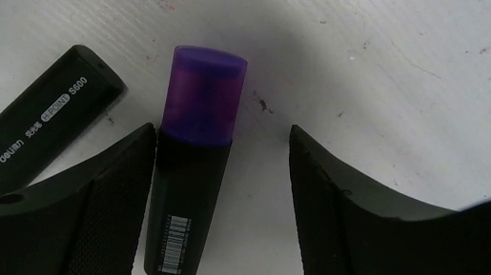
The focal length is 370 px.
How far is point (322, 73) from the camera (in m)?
0.141
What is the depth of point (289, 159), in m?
0.149
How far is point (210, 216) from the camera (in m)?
0.153
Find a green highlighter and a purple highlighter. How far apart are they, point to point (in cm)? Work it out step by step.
Green highlighter: at (71, 93), depth ≈ 13.4 cm
Purple highlighter: at (205, 86), depth ≈ 12.7 cm
Difference across the image ≈ 4.9 cm
Depth difference = 13.4 - 12.7 = 0.7 cm
Straight-line distance = sqrt(difference across the image^2 + depth difference^2) = sqrt(4.9^2 + 0.7^2) = 4.9 cm
